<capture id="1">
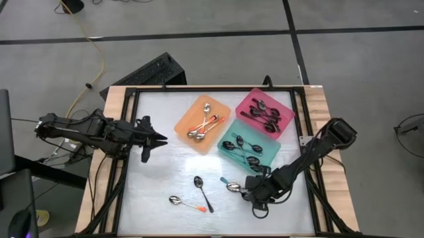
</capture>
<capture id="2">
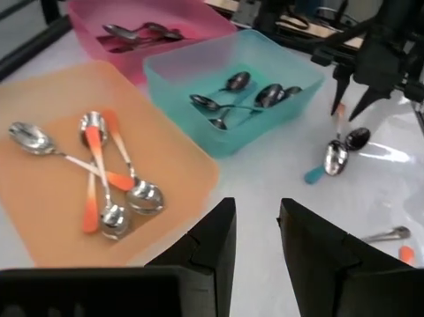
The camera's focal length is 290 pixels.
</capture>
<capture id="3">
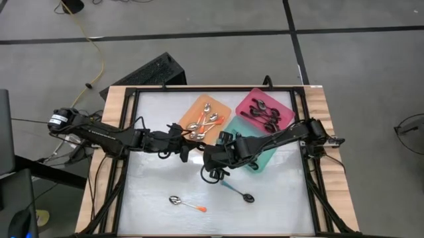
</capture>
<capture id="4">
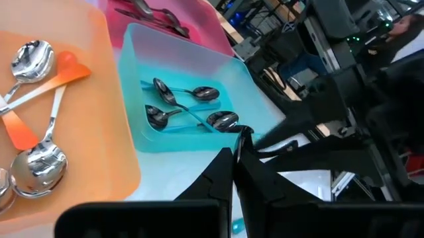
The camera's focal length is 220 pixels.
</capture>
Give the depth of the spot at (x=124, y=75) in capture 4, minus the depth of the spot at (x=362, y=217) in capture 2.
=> -0.082 m
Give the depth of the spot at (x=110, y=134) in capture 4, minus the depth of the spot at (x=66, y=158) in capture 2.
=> -0.123 m
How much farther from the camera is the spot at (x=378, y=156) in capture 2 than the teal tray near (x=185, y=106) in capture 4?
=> 0.093 m
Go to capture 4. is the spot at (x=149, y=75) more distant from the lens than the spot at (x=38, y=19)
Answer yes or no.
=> yes
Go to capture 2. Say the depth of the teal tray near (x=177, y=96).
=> 0.393 m
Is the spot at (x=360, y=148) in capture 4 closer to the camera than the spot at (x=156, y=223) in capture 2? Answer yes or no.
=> yes
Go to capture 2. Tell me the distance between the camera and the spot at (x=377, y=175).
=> 0.440 m
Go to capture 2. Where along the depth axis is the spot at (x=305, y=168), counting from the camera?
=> 0.424 m
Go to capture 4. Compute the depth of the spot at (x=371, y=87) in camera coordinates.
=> 0.147 m
